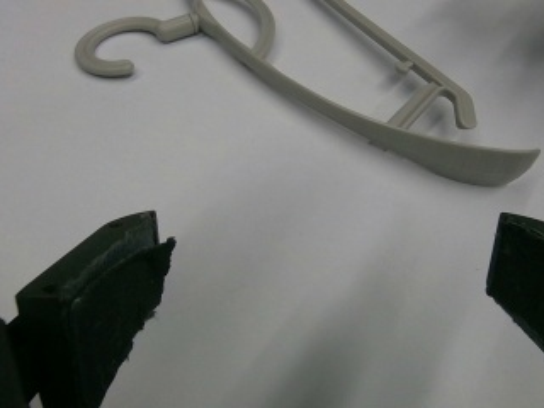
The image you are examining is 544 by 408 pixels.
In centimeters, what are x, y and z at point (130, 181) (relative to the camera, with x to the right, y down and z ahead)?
(-7.6, -1.2, 20.3)

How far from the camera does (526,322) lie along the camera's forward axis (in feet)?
0.26

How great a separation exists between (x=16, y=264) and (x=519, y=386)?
227mm

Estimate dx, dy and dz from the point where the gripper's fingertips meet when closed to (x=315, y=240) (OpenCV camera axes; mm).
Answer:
(6, 10, 68)

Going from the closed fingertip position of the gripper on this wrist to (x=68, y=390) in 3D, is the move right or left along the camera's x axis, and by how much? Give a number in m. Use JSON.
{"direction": "left", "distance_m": 0.050}

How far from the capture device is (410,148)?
205 mm

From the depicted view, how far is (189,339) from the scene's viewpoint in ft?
0.51

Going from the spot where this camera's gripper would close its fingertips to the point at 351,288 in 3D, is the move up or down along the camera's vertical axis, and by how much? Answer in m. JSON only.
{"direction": "down", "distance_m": 0.031}

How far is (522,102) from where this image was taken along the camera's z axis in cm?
23.3

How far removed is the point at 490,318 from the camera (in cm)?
15.9

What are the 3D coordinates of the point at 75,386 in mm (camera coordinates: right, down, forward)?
(-33, 31, 64)

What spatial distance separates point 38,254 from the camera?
7.06 inches

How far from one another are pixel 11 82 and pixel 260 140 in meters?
0.17

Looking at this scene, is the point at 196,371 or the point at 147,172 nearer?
the point at 196,371

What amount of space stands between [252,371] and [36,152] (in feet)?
0.56

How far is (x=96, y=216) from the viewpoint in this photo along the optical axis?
0.19 m

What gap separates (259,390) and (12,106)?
224 millimetres

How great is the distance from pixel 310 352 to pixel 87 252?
0.11 meters

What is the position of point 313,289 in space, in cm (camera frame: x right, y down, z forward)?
(1.9, 3.9, 16.7)

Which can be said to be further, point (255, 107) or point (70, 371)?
point (255, 107)

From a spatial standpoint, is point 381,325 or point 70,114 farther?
point 70,114

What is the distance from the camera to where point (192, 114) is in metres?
0.23

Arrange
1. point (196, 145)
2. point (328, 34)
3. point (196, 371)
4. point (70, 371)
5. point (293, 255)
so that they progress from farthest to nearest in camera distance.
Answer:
1. point (328, 34)
2. point (196, 145)
3. point (293, 255)
4. point (196, 371)
5. point (70, 371)

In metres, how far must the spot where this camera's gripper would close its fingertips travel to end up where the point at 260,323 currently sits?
0.07

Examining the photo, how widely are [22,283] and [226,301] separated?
93 mm

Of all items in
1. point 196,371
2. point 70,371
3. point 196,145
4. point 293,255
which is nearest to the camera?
point 70,371

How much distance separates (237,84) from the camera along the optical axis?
24.7cm
